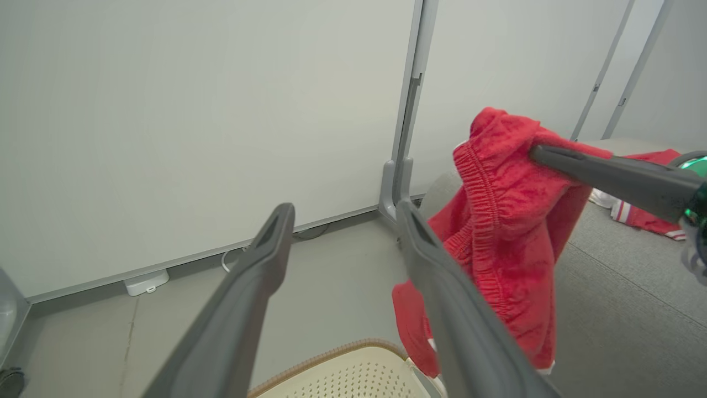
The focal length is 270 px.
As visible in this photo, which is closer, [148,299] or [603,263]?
[603,263]

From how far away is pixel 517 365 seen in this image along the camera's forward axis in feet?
0.16

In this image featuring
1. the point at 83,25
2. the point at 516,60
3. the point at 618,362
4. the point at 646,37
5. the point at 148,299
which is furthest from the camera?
the point at 646,37

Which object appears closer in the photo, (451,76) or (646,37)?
(451,76)

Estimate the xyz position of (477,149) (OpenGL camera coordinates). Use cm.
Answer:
(8.1, 2.7, -17.7)

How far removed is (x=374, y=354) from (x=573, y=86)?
1.41 meters

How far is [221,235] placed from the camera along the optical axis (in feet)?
2.28

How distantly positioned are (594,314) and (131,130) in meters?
0.82

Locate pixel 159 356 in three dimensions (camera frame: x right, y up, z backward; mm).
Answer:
(-398, -341, -531)

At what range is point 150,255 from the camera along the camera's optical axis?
2.056 ft

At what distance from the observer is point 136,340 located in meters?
0.56

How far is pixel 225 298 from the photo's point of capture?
0.07 m

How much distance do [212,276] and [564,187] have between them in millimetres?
794

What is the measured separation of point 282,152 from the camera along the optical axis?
674 mm

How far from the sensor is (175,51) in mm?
480

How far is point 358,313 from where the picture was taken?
2.156ft

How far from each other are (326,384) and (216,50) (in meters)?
0.63

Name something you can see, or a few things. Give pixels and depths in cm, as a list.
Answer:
- red-white garment [640,220]: 38.4 cm
